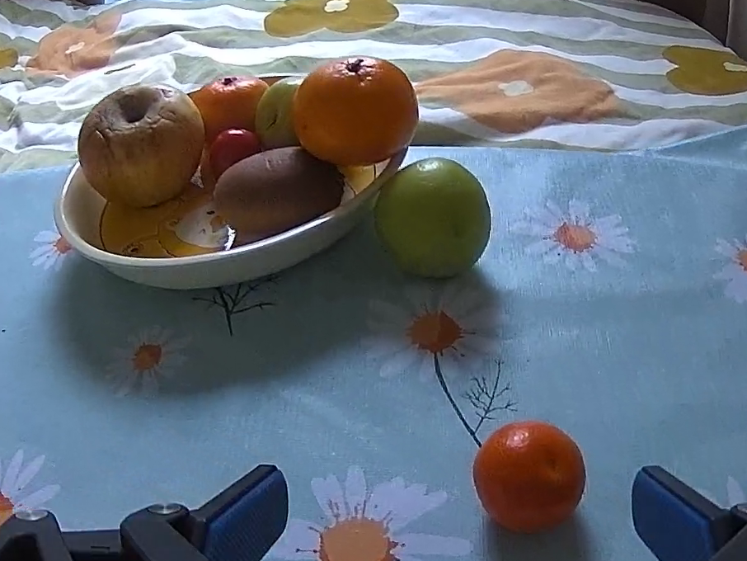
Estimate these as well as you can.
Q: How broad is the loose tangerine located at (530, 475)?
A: 1.4 in
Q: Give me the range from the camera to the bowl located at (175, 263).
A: 9.4 in
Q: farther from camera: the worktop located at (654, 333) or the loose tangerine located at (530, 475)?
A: the worktop
